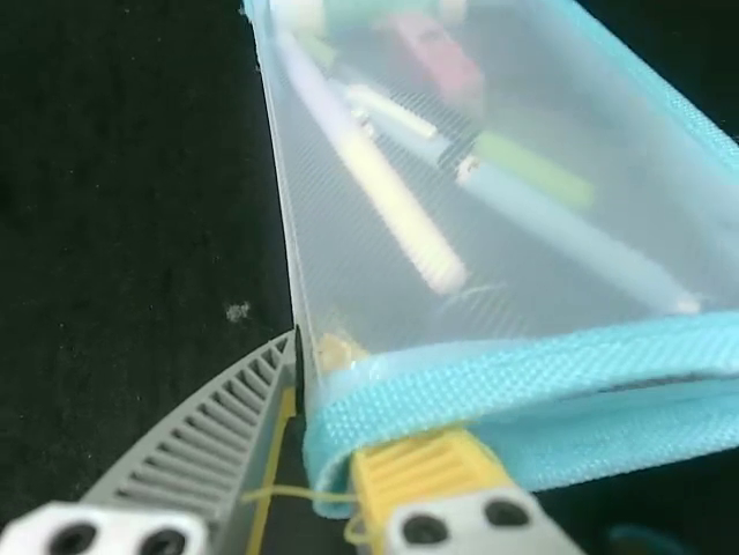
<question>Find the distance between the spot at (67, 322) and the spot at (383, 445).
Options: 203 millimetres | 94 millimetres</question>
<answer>203 millimetres</answer>
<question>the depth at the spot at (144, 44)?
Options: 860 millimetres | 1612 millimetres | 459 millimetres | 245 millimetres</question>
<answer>245 millimetres</answer>
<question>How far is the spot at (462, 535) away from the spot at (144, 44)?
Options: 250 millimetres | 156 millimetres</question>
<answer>250 millimetres</answer>
